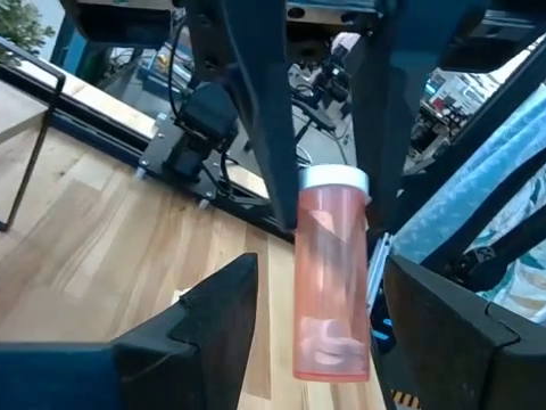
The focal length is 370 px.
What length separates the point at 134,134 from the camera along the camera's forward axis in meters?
0.62

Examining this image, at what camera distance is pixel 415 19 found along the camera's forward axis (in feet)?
0.41

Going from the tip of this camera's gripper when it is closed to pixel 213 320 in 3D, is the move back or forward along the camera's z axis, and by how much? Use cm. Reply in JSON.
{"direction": "back", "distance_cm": 4.3}

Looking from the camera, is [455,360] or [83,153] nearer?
[455,360]

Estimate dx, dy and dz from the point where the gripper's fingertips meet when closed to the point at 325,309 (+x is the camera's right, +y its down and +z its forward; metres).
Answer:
(0.000, 0.012, 0.003)

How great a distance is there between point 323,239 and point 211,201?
0.51 metres

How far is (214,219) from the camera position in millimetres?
604

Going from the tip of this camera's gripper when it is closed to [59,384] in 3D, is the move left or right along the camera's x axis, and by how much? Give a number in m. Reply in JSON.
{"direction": "left", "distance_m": 0.037}

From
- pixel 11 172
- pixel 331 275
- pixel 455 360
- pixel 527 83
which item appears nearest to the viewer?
pixel 455 360

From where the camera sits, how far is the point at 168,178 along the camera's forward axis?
23.18 inches

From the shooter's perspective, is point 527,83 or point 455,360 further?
point 527,83

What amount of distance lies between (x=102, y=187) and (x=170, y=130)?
199 millimetres

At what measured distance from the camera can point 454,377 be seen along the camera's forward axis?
0.229 ft

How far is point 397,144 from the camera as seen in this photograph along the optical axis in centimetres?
13.4

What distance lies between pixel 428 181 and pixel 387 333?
14.45 inches

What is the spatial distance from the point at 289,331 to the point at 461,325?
45.9 cm

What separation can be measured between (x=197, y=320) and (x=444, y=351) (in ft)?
0.16

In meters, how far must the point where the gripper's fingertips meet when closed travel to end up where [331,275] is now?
0.005

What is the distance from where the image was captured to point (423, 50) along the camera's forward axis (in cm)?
12.8

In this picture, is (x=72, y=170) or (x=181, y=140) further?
(x=181, y=140)

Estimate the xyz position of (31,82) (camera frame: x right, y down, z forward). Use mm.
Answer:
(-358, -181, 564)

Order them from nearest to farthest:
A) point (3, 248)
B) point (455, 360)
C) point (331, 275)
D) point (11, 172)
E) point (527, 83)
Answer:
point (455, 360), point (331, 275), point (3, 248), point (11, 172), point (527, 83)

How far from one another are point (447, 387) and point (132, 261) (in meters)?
0.42

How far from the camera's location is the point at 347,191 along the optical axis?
4.75 inches

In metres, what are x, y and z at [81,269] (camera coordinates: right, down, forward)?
(-0.202, 0.068, 0.400)

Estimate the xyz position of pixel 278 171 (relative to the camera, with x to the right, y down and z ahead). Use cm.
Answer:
(0.2, -1.1, 12.1)

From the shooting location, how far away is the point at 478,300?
0.07m
